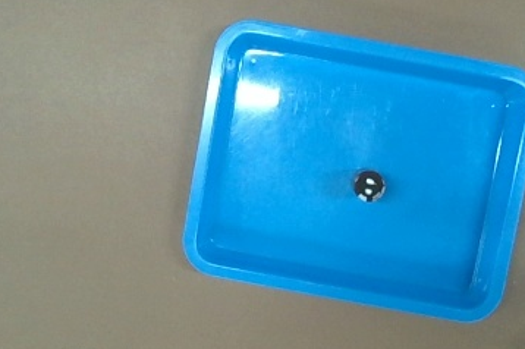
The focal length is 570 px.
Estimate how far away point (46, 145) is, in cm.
60.9
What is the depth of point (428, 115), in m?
0.60
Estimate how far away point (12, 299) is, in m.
0.62
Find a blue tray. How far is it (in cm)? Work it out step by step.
Position in the image: (311, 109)
Edge pixels: (199, 142), (521, 200)
Span in pixels = √((521 − 199)² + (200 − 142)²) = 327 px
Real span ≈ 33.3 cm
Depth = focal length × real span ÷ span in pixels = 570 × 33.3 ÷ 327 = 58.0 cm
